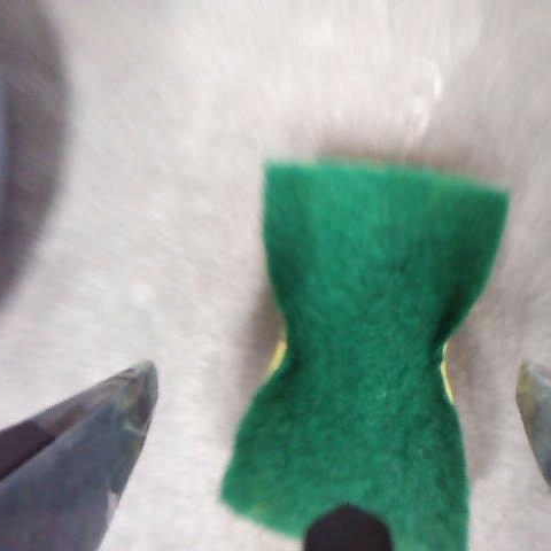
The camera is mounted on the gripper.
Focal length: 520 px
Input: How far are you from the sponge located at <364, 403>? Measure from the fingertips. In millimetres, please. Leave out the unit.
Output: 10
